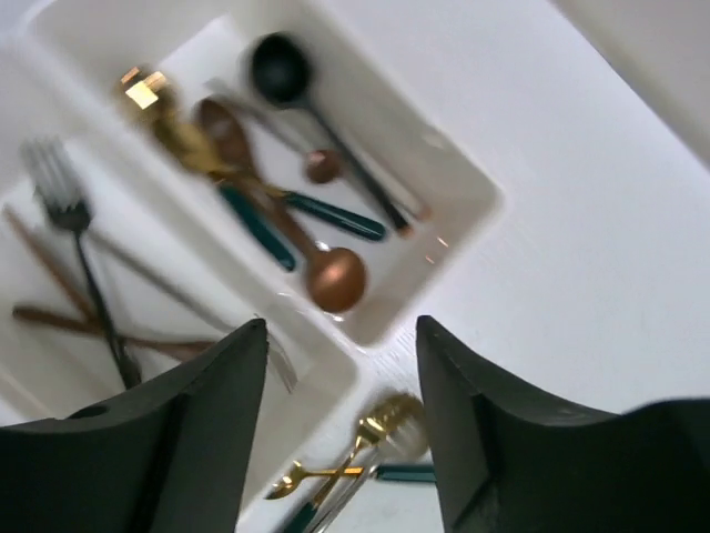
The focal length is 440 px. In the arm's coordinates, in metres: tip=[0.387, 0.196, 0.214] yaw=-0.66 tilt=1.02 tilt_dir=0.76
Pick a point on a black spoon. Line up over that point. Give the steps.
Black spoon: pixel (282, 71)
Going straight down, the gripper lands at: (304, 327)
Error right in the picture ≈ -0.013 m
Error up in the picture ≈ 0.173 m
Picture right, in the arm's axes = (cos(yaw), sin(yaw)) = (cos(-0.66), sin(-0.66)) = (0.790, -0.613)
Picture up, in the arm's axes = (-sin(yaw), cos(yaw)) = (0.613, 0.790)
Move = error right × picture right + error up × picture up = -0.013 × (0.790, -0.613) + 0.173 × (0.613, 0.790) = (0.096, 0.145) m
Target = tip + move = (0.387, 0.196) + (0.096, 0.145) = (0.483, 0.341) m
Distance to move = √(0.096² + 0.145²) = 0.174 m
Lined up before moving (within 0.02 m)? 0.174 ≥ 0.02, so no
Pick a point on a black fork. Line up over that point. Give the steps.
Black fork: pixel (48, 163)
Going straight down, the gripper lands at: (304, 327)
Error right in the picture ≈ -0.169 m
Error up in the picture ≈ 0.113 m
Picture right, in the arm's axes = (cos(yaw), sin(yaw)) = (cos(-0.66), sin(-0.66)) = (0.790, -0.613)
Picture up, in the arm's axes = (-sin(yaw), cos(yaw)) = (0.613, 0.790)
Move = error right × picture right + error up × picture up = -0.169 × (0.790, -0.613) + 0.113 × (0.613, 0.790) = (-0.064, 0.193) m
Target = tip + move = (0.387, 0.196) + (-0.064, 0.193) = (0.323, 0.389) m
Distance to move = √((-0.064)² + 0.193²) = 0.203 m
Lined up before moving (within 0.02 m)? 0.203 ≥ 0.02, so no
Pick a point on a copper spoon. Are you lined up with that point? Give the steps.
Copper spoon: pixel (336, 274)
Going straight down, the gripper lands at: (304, 327)
Error right in the picture ≈ 0.032 m
Error up in the picture ≈ 0.039 m
Picture right, in the arm's axes = (cos(yaw), sin(yaw)) = (cos(-0.66), sin(-0.66)) = (0.790, -0.613)
Picture up, in the arm's axes = (-sin(yaw), cos(yaw)) = (0.613, 0.790)
Move = error right × picture right + error up × picture up = 0.032 × (0.790, -0.613) + 0.039 × (0.613, 0.790) = (0.049, 0.011) m
Target = tip + move = (0.387, 0.196) + (0.049, 0.011) = (0.436, 0.207) m
Distance to move = √(0.049² + 0.011²) = 0.050 m
Lined up (within 0.02 m)? 0.050 ≥ 0.02, so no
